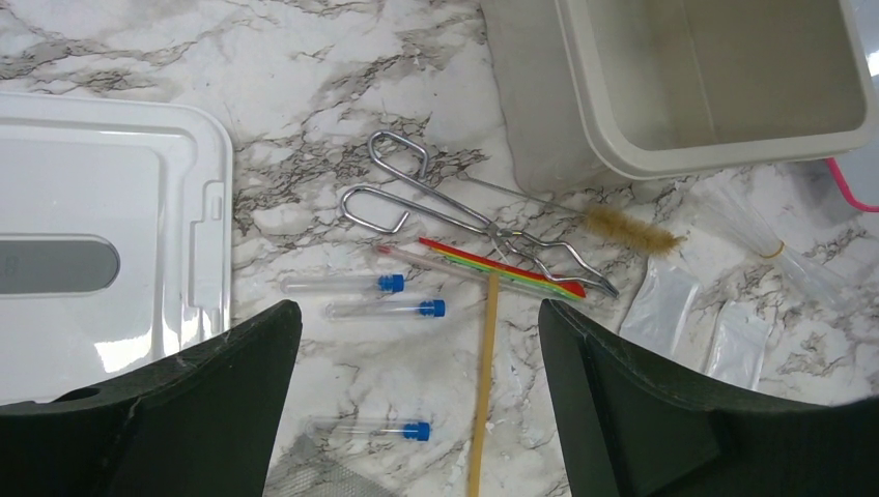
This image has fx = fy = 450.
In a horizontally flipped copy of this image, which side of the small brush located at [608, 223] would the lid located at [117, 166] be on, left or right? Right
Would the lid located at [117, 166] mostly fit inside a crop of the image's right half? No
Imagine arms parked at each side of the frame. Which arm, right or left, would need to stretch more to reach the small brush located at [608, 223]? Left
